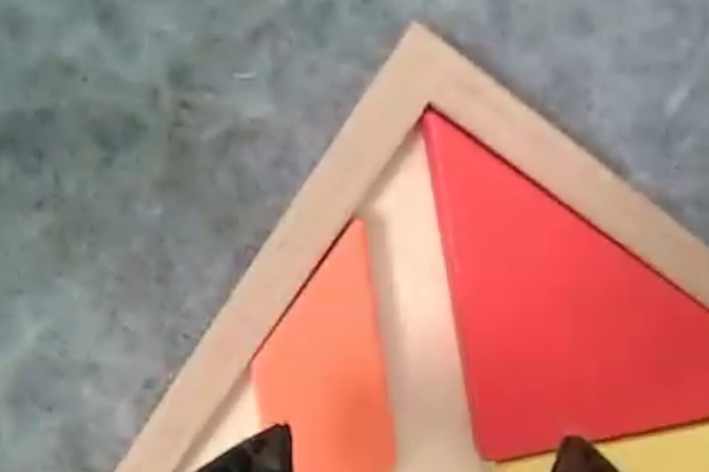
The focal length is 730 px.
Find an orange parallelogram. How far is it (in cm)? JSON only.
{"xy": [329, 390], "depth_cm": 14.6}
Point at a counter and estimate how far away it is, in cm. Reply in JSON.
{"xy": [7, 189], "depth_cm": 14.4}
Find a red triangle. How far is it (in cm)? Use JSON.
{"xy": [569, 318], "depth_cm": 14.2}
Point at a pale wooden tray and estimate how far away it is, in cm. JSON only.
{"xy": [290, 255], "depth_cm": 13.9}
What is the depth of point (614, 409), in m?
0.146
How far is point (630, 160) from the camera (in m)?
0.145
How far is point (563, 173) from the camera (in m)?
0.137
